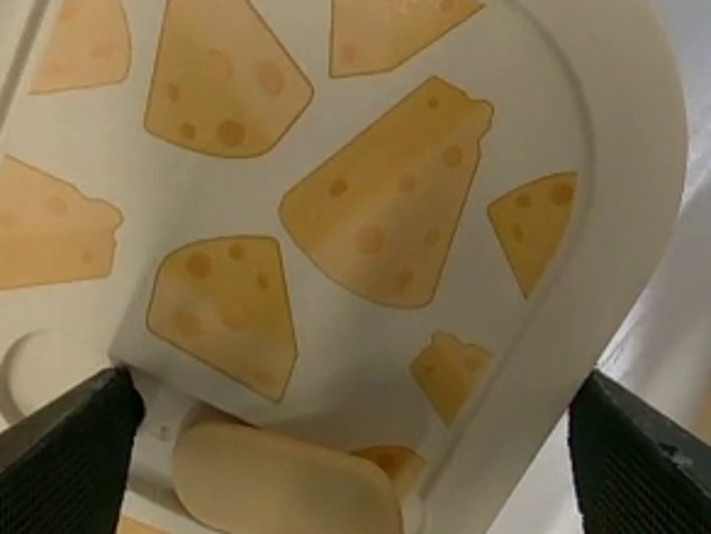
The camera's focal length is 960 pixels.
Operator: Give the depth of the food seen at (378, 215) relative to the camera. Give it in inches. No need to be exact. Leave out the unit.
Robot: 5
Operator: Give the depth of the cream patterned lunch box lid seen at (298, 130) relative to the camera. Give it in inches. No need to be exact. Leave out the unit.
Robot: 5
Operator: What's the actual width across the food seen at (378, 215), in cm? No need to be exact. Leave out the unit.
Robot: 2
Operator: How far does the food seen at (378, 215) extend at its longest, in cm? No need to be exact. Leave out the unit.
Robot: 3
